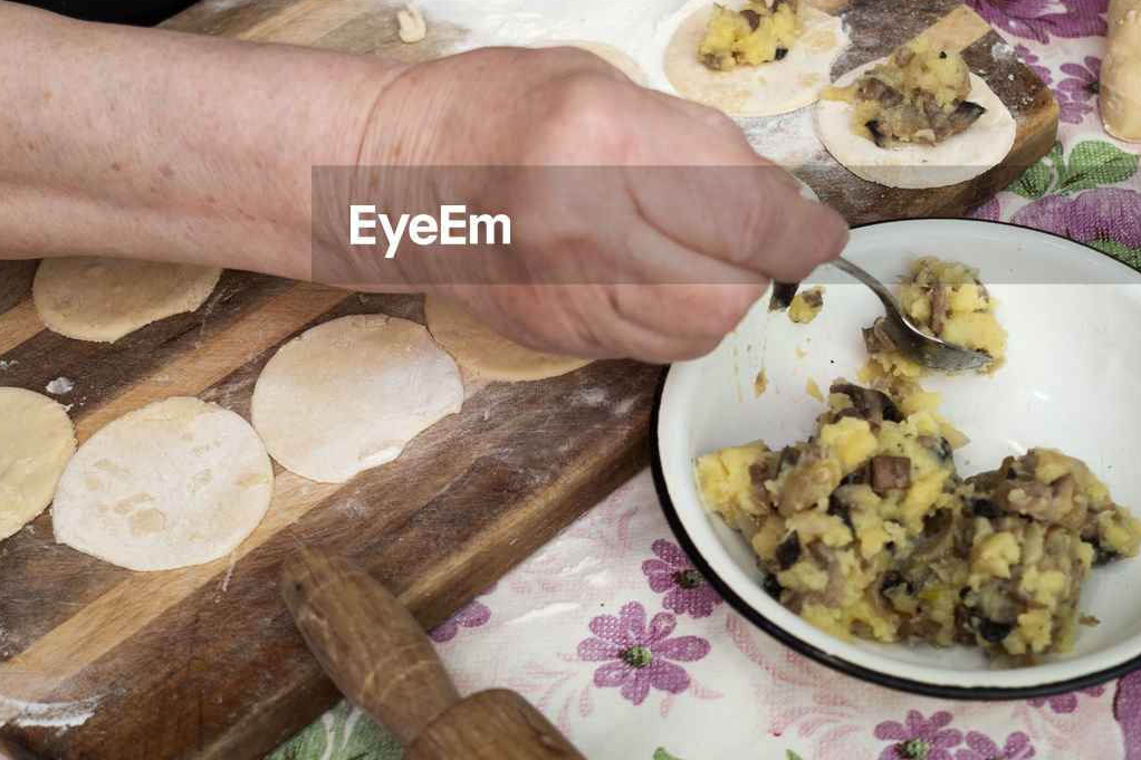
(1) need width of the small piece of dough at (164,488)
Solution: ~8.2 centimetres
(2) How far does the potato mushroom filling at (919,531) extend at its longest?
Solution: ~14.6 centimetres
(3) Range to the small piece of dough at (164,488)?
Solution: ~64.4 centimetres
